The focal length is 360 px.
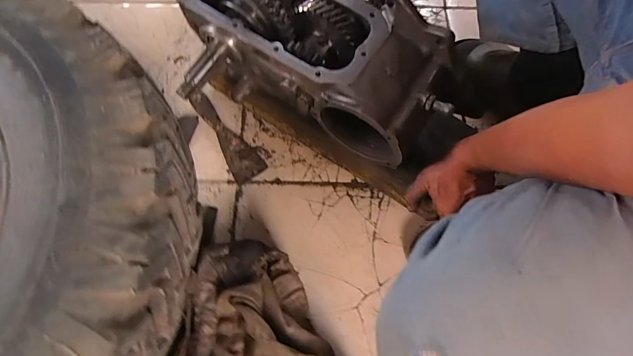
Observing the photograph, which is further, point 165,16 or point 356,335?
point 165,16

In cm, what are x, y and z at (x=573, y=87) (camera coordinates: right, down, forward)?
(37.6, -13.3, 52.3)

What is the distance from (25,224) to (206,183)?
26.9 cm

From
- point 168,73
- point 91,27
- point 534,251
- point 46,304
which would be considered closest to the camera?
point 534,251

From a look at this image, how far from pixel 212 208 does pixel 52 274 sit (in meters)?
0.262

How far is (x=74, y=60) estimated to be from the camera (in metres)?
0.445

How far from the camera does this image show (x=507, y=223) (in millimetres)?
232

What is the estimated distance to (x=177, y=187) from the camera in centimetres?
44.1

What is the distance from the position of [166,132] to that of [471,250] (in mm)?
386

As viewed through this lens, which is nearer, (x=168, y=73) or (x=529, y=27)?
(x=529, y=27)

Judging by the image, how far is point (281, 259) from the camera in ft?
1.579

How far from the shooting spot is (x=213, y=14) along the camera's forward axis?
440mm

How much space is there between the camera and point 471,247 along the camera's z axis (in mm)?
221

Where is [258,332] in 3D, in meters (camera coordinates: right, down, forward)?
(-0.067, 0.178, 0.413)

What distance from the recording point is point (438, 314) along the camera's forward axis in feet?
0.643

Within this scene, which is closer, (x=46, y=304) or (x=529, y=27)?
(x=46, y=304)

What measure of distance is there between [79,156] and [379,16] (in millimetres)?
385

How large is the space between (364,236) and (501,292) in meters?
0.379

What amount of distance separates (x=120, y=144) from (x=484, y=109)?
531 millimetres

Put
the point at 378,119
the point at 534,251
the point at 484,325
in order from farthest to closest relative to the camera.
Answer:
the point at 378,119 → the point at 534,251 → the point at 484,325

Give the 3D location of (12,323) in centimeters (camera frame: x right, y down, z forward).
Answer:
(-27.4, 13.1, 32.2)

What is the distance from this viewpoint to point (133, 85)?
435mm

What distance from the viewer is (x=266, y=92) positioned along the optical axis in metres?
0.558
